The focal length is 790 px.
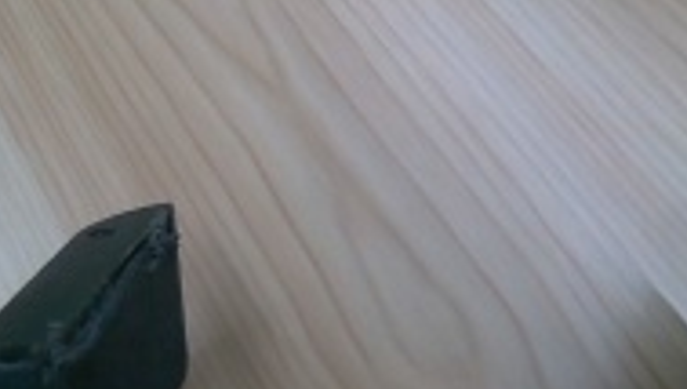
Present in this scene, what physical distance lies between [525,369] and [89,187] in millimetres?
68

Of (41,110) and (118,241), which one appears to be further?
(41,110)

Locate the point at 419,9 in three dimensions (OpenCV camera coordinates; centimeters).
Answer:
(1.3, -3.1, 13.3)

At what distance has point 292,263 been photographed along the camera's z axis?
0.11 metres

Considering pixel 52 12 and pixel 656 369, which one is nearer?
pixel 656 369

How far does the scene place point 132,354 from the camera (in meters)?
0.07

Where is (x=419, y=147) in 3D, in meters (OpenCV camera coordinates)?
(0.012, -0.007, 0.120)

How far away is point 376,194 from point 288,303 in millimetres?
21

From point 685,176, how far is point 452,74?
39mm

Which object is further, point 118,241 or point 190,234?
point 190,234

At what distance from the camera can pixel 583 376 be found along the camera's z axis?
4.03 inches

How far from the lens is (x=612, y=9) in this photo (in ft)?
0.43

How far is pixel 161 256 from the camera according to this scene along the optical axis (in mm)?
82

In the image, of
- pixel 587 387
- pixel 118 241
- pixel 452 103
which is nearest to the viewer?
pixel 118 241

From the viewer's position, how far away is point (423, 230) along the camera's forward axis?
113 millimetres

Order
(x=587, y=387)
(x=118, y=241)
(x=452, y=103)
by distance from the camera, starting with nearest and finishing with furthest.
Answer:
(x=118, y=241)
(x=587, y=387)
(x=452, y=103)

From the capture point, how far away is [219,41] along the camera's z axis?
0.429ft

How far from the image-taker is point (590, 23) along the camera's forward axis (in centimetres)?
13.0

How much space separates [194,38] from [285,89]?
0.02 meters

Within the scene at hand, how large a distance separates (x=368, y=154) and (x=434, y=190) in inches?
0.45

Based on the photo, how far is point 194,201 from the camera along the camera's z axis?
11.7cm

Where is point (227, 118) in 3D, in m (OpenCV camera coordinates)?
(-0.018, -0.012, 0.123)
